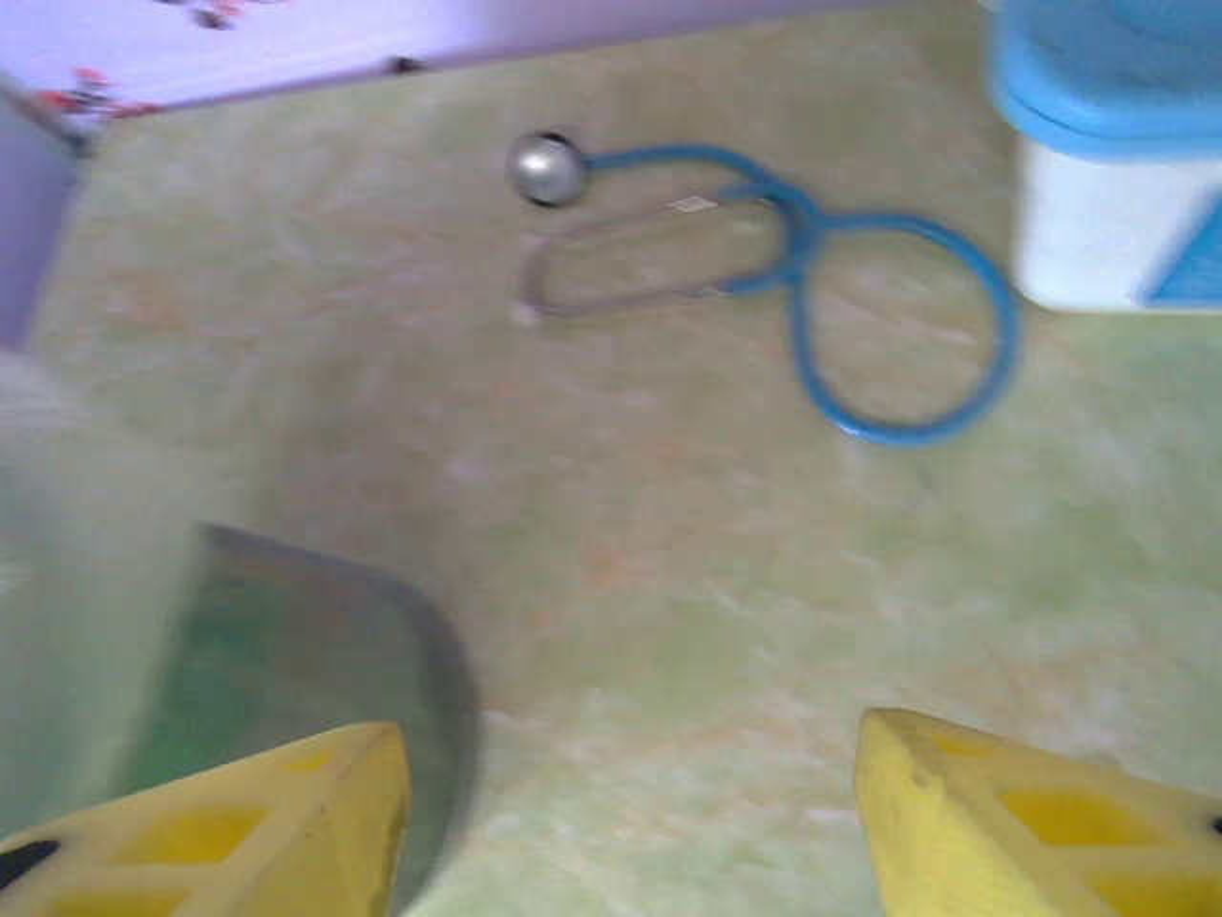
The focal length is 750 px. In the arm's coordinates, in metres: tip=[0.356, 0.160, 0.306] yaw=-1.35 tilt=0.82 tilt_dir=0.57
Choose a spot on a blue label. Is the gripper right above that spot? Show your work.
Blue label: pixel (1190, 285)
Where the gripper would land: (845, 713)
Offset right in the picture ≈ 0.165 m
Offset up in the picture ≈ 0.168 m
Picture right, in the arm's axes = (cos(yaw), sin(yaw)) = (cos(-1.35), sin(-1.35)) = (0.219, -0.976)
Picture up, in the arm's axes = (-sin(yaw), cos(yaw)) = (0.976, 0.219)
Move = offset right · picture right + offset up · picture up = 0.165 · (0.219, -0.976) + 0.168 · (0.976, 0.219) = (0.200, -0.124) m
New position = tip + move = (0.356, 0.160) + (0.200, -0.124) = (0.556, 0.036) m
Distance to move = √(0.200² + (-0.124)²) = 0.235 m
Lined up (within 0.02 m)? 0.235 ≥ 0.02, so no
